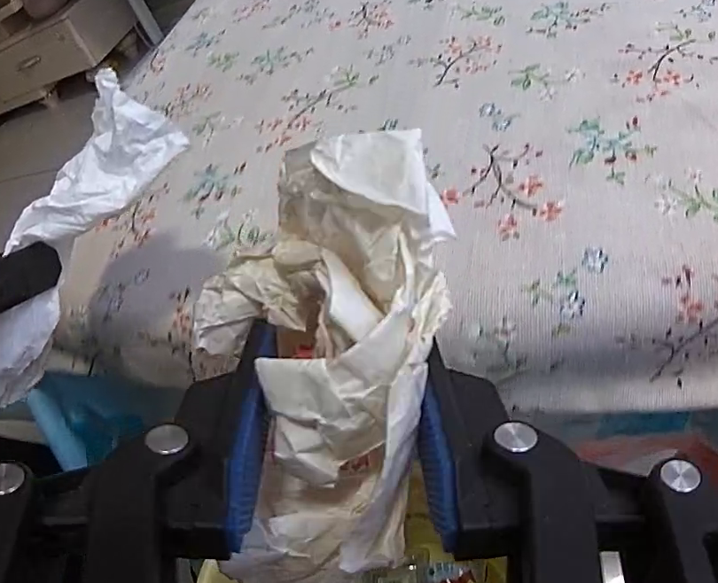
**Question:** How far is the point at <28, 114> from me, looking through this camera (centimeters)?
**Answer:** 169.8 cm

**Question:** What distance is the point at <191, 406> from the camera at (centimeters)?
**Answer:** 9.0 cm

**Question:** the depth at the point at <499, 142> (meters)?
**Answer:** 0.230 m

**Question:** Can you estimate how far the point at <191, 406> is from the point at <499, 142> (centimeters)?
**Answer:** 18.8 cm

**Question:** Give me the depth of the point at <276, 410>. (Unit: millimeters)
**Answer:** 97 mm

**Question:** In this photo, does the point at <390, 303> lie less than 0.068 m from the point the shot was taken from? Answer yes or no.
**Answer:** no

